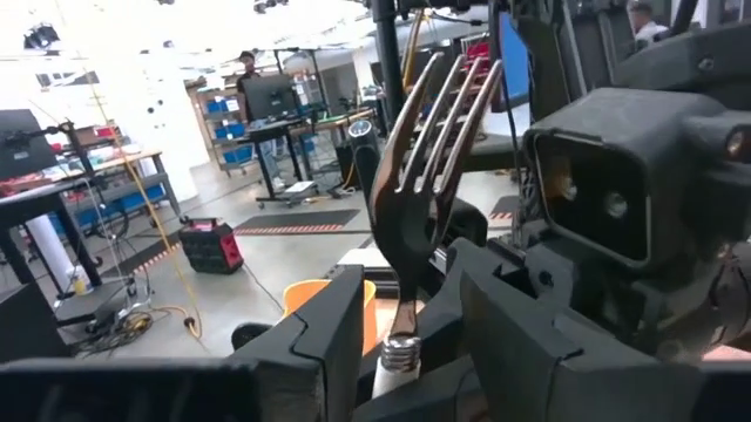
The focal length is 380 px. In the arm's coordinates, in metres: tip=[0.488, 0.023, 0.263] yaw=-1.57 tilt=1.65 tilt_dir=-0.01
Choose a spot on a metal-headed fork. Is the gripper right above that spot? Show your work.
Metal-headed fork: at (405, 199)
Going straight down, the gripper lands at: (420, 320)
Offset right in the image ≈ 0.001 m
Offset up in the image ≈ 0.004 m
Image right, in the arm's axes = (cos(yaw), sin(yaw)) = (cos(-1.57), sin(-1.57)) = (0.001, -1.000)
Image up, in the arm's axes = (-sin(yaw), cos(yaw)) = (1.000, 0.001)
Move = offset right · image right + offset up · image up = 0.001 · (0.001, -1.000) + 0.004 · (1.000, 0.001) = (0.004, -0.001) m
Target = tip + move = (0.488, 0.023) + (0.004, -0.001) = (0.492, 0.022) m
Distance to move = √(0.004² + (-0.001)²) = 0.004 m
Lined up (within 0.02 m)? 0.004 < 0.02, so yes
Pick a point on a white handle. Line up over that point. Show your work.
White handle: at (390, 380)
Going straight down, the gripper lands at: (420, 320)
Offset right in the image ≈ -0.012 m
Offset up in the image ≈ -0.005 m
Image right, in the arm's axes = (cos(yaw), sin(yaw)) = (cos(-1.57), sin(-1.57)) = (0.001, -1.000)
Image up, in the arm's axes = (-sin(yaw), cos(yaw)) = (1.000, 0.001)
Move = offset right · image right + offset up · image up = -0.012 · (0.001, -1.000) + (-0.005) · (1.000, 0.001) = (-0.005, 0.012) m
Target = tip + move = (0.488, 0.023) + (-0.005, 0.012) = (0.483, 0.035) m
Distance to move = √((-0.005)² + 0.012²) = 0.013 m
Lined up before moving (within 0.02 m)? 0.013 < 0.02, so yes
